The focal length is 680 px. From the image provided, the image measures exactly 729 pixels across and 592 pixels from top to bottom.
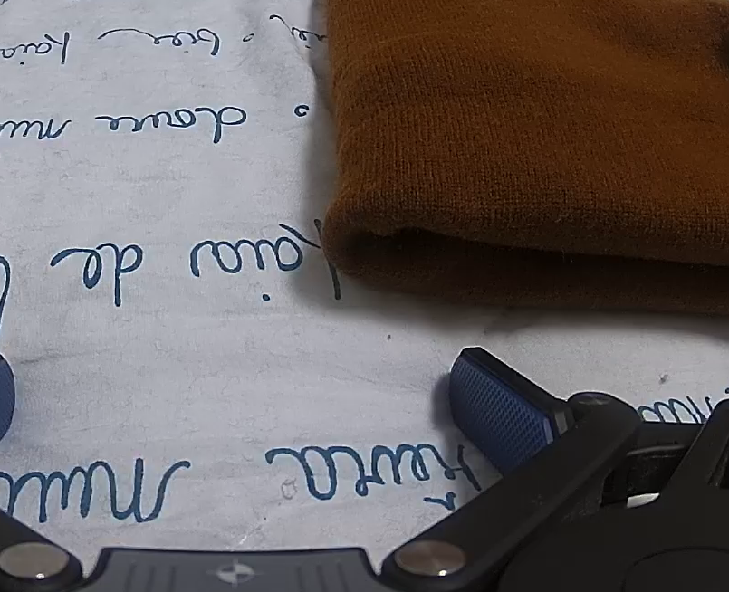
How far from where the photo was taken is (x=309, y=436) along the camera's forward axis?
0.439ft

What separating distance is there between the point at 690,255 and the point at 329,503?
0.344ft

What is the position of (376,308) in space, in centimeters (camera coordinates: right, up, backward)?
(0.3, -0.3, -16.1)

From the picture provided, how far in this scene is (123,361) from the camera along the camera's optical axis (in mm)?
140

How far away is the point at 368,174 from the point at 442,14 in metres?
0.087

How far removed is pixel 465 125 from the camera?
160 mm

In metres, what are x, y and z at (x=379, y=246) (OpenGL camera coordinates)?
(0.004, 0.011, -0.158)

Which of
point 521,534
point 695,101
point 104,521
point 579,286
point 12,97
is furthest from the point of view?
point 12,97

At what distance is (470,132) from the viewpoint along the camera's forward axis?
15.8cm

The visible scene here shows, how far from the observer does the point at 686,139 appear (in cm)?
17.0

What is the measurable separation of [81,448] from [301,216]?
0.284 feet

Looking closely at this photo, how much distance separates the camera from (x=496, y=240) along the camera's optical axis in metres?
0.151

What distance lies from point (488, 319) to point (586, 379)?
0.028 metres

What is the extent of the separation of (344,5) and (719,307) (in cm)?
16.7

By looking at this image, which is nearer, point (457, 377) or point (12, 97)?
point (457, 377)

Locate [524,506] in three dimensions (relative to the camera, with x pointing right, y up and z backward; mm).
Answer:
(19, -25, -75)

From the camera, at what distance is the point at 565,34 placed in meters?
0.208

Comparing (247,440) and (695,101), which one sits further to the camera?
(695,101)

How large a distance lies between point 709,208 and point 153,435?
0.458 ft

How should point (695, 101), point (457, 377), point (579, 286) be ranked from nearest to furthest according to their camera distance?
point (457, 377)
point (579, 286)
point (695, 101)

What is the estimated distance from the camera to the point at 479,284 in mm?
161

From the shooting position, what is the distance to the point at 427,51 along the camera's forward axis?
17.8 centimetres
